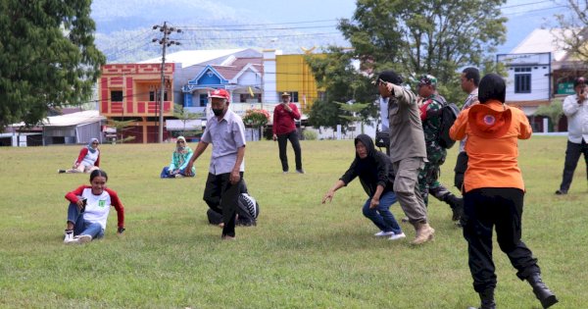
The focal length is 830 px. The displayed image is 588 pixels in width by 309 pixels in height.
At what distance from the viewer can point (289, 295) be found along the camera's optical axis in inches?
265

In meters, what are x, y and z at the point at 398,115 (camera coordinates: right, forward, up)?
(1.16, 9.23, 0.43)

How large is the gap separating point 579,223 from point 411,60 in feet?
174

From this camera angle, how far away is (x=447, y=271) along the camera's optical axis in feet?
25.6

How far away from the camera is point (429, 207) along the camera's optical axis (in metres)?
12.8

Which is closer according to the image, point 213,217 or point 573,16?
point 213,217

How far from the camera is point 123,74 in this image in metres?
76.4

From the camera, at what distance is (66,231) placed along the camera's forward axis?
9.97 m

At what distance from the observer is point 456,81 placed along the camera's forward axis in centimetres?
6059

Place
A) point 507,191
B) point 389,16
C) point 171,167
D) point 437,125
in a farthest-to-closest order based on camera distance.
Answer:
point 389,16 > point 171,167 > point 437,125 > point 507,191

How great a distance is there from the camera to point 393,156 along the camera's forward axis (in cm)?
945

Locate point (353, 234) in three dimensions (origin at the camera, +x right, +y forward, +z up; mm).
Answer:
(722, 10156, -979)

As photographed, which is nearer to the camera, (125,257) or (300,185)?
(125,257)

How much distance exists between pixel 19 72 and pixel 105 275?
13.3 metres

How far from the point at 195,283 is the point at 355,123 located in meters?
62.8

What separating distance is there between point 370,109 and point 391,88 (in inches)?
2148

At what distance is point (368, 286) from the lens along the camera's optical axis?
7.12m

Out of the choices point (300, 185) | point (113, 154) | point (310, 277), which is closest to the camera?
point (310, 277)

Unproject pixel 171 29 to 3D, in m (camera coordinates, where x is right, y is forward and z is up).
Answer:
(-10.11, 69.06, 10.31)

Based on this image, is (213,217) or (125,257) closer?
(125,257)

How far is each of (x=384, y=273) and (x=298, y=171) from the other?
12.9m

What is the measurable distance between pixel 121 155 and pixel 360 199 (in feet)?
59.7

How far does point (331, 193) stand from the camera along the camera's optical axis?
372 inches
